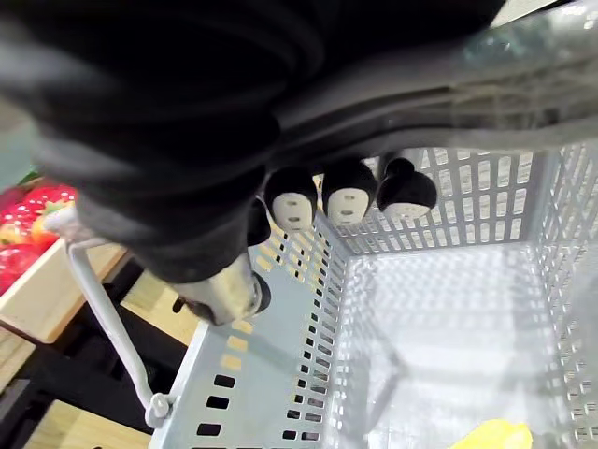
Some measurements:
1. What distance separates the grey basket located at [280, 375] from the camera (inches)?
9.5 in
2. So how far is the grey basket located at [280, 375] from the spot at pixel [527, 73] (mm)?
245 mm
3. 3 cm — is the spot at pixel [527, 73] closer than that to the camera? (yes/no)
No
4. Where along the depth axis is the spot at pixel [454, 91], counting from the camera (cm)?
6.6 cm
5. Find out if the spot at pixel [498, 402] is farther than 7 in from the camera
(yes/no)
Yes
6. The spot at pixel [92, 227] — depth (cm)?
6.2 cm
